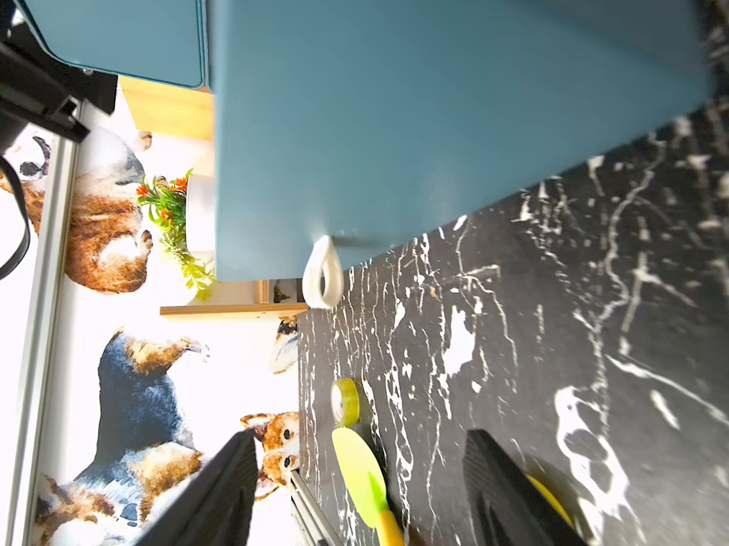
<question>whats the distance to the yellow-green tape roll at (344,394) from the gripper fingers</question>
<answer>I estimate 10.6 in.</answer>
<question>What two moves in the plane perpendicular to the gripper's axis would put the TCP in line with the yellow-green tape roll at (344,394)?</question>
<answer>Shift 0.8 in to the left and 7.4 in down.</answer>
